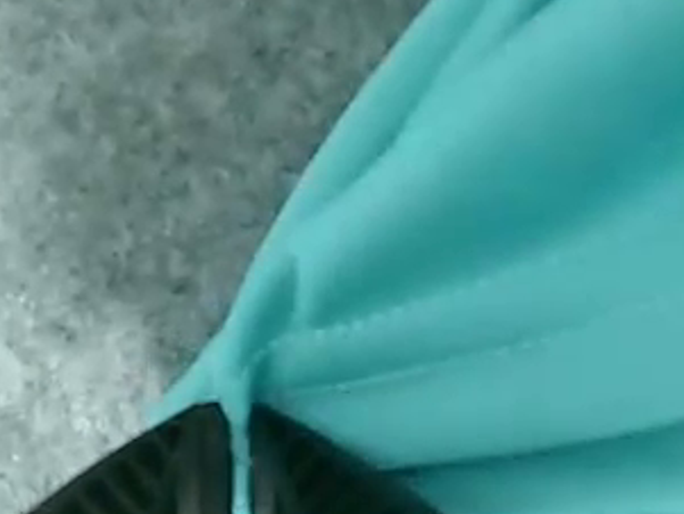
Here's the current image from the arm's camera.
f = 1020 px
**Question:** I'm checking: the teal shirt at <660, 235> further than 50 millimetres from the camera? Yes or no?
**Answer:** Yes

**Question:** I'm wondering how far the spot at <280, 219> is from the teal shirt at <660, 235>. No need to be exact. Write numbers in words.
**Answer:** Forty-two millimetres

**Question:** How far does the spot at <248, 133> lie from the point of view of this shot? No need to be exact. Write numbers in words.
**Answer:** One hundred nineteen millimetres

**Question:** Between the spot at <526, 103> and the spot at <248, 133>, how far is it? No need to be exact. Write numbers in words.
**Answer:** Thirty-two millimetres

